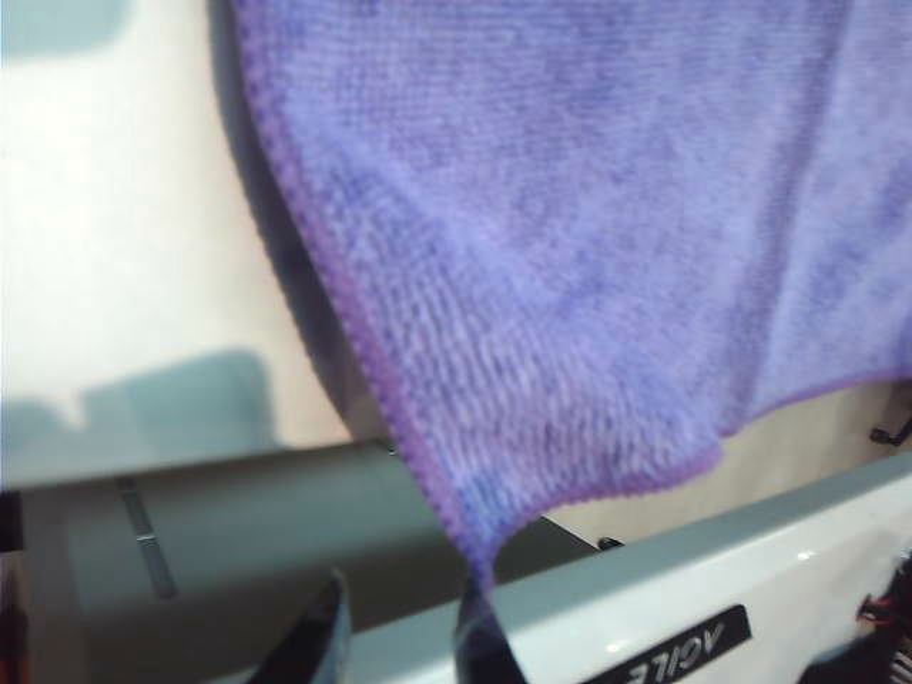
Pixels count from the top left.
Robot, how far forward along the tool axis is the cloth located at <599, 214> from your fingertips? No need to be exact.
That'd be 6 cm.
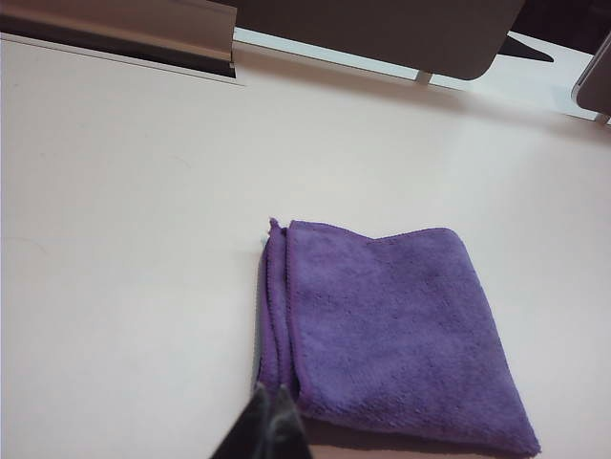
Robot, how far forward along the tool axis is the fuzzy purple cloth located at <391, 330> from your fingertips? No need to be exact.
That'd be 12 cm.
